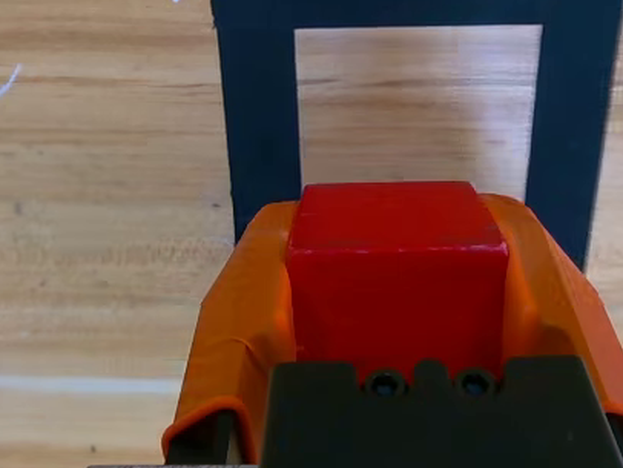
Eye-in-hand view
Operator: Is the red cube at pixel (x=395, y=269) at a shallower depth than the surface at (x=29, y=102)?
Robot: yes
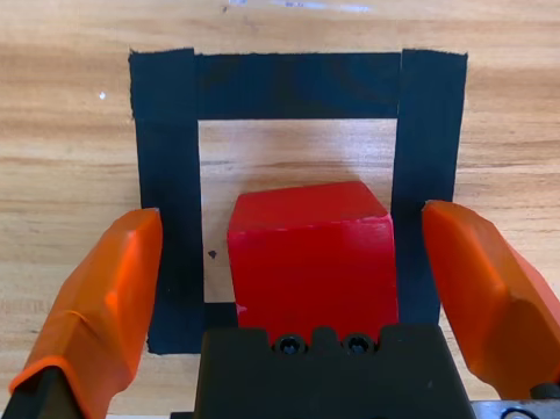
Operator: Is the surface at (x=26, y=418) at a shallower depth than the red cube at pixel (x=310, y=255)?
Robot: yes
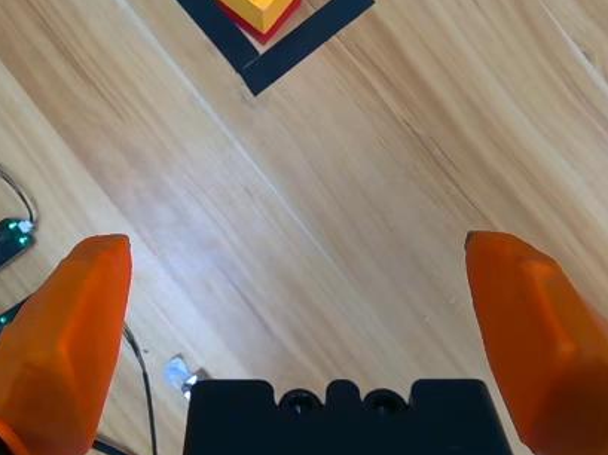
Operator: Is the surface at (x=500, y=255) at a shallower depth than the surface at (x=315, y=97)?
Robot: yes
